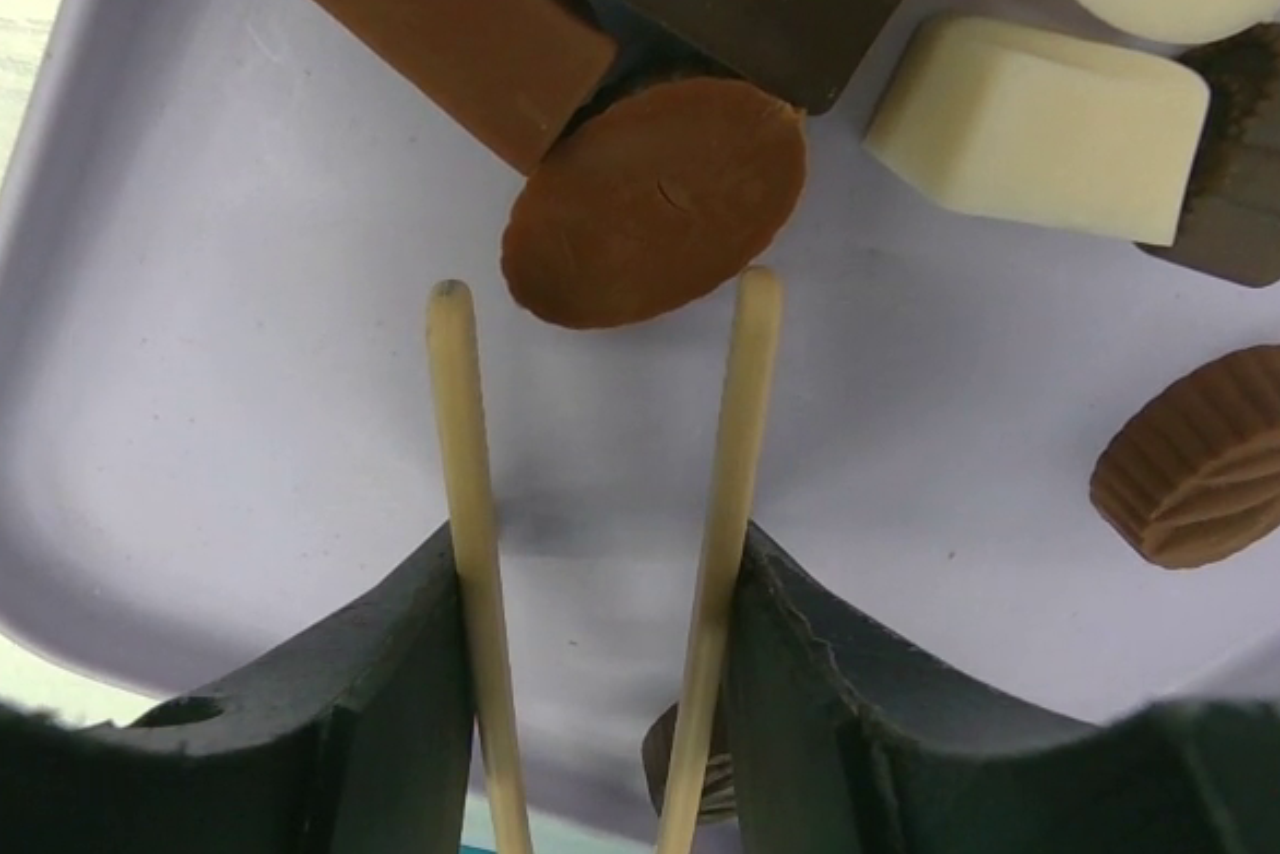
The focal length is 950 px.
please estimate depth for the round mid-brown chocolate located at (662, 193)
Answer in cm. 9.9 cm.
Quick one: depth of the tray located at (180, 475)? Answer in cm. 14.3 cm.
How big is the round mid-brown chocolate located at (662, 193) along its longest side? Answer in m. 0.035 m.
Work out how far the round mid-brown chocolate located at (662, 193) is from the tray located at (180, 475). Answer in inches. 3.5 in.
